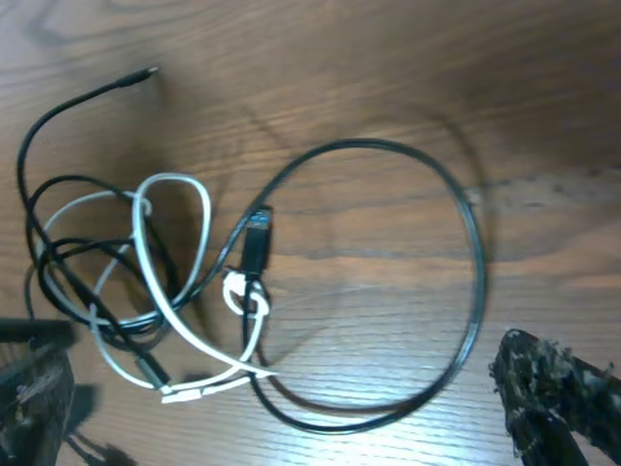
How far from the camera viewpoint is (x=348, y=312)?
0.237 m

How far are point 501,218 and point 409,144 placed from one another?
0.059 metres

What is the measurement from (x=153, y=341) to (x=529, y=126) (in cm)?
26.3

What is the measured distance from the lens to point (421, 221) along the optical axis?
0.224 metres

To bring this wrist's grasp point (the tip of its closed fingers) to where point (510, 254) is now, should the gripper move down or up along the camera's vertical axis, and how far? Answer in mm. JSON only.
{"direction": "up", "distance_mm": 24}

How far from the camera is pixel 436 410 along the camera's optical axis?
0.217m

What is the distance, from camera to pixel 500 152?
21.2 centimetres

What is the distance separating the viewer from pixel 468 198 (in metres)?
0.216

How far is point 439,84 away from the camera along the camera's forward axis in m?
0.224

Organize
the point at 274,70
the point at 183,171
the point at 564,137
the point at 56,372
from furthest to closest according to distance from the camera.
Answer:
the point at 183,171, the point at 274,70, the point at 564,137, the point at 56,372

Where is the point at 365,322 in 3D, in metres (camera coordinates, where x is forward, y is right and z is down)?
(0.233, 0.029, 0.049)

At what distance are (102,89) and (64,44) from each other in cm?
7.3

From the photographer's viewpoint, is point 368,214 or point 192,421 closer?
point 368,214

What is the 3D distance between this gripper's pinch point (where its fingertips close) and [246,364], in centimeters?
16.8

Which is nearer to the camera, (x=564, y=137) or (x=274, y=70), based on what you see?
(x=564, y=137)

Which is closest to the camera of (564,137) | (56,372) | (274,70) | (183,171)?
(56,372)

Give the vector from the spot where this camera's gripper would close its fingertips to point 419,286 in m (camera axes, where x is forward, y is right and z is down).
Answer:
(0.129, 0.065, -0.007)

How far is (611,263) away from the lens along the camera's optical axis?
193 millimetres

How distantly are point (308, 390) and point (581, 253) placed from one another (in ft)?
0.505

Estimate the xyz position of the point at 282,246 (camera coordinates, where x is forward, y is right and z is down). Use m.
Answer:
(0.254, -0.017, 0.008)

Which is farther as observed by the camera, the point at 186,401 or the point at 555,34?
the point at 186,401

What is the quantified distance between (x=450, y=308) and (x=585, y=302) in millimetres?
56

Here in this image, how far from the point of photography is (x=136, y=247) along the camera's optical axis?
278 mm

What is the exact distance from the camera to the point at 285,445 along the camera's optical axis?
0.247m

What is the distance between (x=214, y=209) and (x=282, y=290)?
7.3cm

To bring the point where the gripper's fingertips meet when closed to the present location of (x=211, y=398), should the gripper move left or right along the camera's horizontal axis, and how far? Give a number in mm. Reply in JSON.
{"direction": "left", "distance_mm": 56}

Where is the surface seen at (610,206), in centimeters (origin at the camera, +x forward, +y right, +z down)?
(19.5, 13.0, -1.2)
